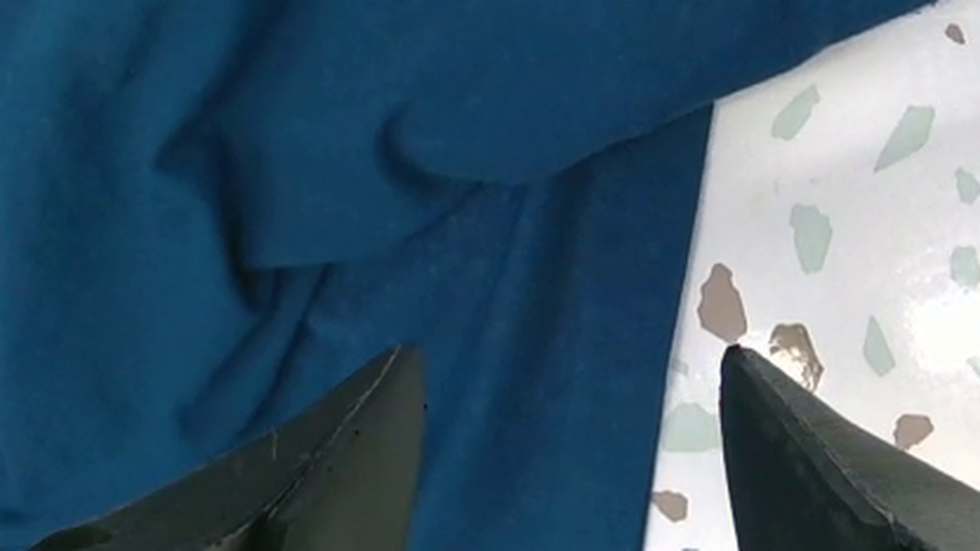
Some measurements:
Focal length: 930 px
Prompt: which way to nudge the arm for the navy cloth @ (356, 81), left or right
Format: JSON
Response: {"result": "left"}

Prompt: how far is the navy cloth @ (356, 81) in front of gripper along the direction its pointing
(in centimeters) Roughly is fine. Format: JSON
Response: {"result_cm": 11}

